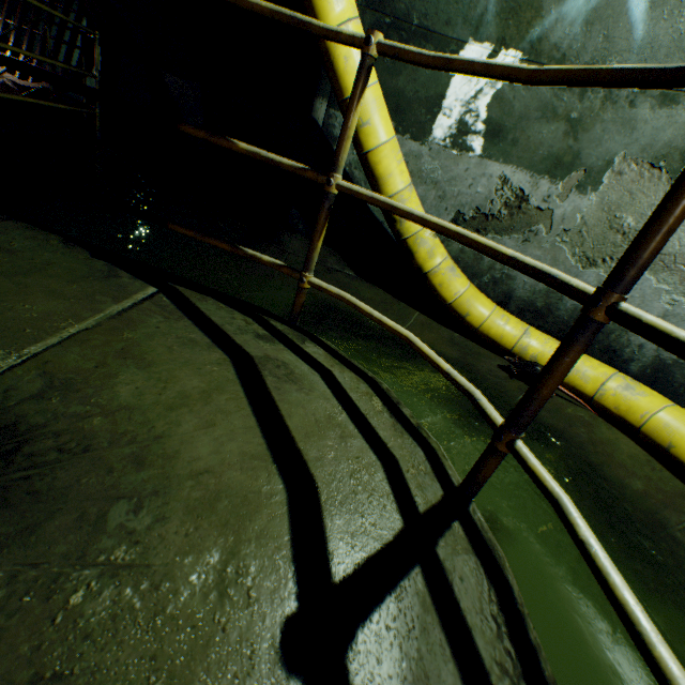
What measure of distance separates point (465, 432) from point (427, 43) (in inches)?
162

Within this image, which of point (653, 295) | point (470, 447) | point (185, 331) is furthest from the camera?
point (653, 295)

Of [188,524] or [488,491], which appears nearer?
[188,524]

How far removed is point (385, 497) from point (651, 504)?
10.0 feet

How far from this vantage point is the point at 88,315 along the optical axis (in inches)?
52.7

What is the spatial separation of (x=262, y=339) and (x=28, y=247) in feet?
3.98

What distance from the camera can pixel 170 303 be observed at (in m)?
1.61

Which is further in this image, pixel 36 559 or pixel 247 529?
pixel 247 529

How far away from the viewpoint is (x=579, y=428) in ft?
11.2

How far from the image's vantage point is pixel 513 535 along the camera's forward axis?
236cm

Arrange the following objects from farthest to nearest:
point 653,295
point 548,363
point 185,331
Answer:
point 653,295 > point 185,331 > point 548,363

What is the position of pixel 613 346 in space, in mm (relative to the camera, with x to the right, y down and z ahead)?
(2881, 40, 3637)

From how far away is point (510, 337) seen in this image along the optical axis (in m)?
3.94

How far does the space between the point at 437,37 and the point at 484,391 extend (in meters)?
3.80

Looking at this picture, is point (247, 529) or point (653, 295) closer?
point (247, 529)

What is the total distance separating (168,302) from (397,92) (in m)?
3.87

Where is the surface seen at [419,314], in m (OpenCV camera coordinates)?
(1.02, -0.38, 4.55)

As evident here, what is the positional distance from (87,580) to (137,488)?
0.20 meters

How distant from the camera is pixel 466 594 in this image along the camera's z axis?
33.8 inches

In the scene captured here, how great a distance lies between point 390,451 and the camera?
122cm

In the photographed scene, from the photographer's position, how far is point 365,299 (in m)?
4.60

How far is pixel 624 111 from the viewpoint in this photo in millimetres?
3291

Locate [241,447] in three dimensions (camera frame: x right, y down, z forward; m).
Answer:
(-0.30, 0.32, 1.03)
